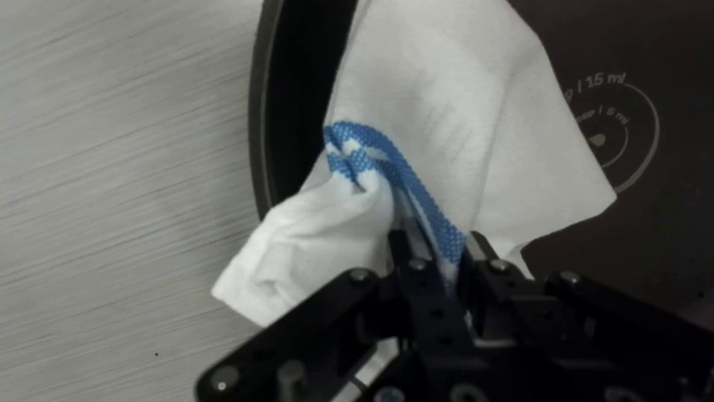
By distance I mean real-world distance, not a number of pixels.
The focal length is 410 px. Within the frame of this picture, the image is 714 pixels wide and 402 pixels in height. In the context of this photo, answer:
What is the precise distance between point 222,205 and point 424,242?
12.1 centimetres

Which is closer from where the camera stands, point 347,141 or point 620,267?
point 347,141

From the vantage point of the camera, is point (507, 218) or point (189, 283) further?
point (189, 283)

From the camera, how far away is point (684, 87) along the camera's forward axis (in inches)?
7.43

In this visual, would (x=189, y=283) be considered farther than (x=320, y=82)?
Yes

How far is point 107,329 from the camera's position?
0.803ft

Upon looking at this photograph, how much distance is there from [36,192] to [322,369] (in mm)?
212

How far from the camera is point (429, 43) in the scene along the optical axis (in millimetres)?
149

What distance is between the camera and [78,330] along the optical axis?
24.5cm

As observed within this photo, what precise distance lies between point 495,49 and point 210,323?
0.208 meters

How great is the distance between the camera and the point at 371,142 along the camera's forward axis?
15.9 cm

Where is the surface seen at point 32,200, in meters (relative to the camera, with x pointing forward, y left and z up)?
(0.222, 0.177, 0.000)

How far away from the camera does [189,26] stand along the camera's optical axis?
19.6 centimetres

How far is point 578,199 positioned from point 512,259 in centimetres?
3.7

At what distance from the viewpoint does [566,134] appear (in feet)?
0.546

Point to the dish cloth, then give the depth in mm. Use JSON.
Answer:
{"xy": [440, 105], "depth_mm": 151}

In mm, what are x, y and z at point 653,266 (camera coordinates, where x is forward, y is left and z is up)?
(211, -152, -33)

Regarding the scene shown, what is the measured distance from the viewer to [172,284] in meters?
0.234
